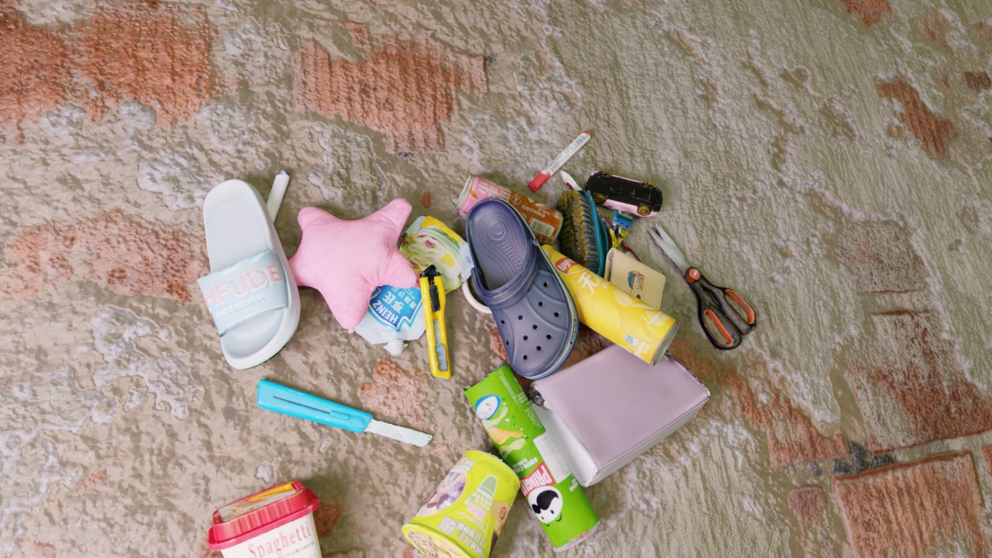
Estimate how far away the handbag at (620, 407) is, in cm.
95.2
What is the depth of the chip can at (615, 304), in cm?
96.2
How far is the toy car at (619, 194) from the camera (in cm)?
110.3
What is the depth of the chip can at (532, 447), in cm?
91.0
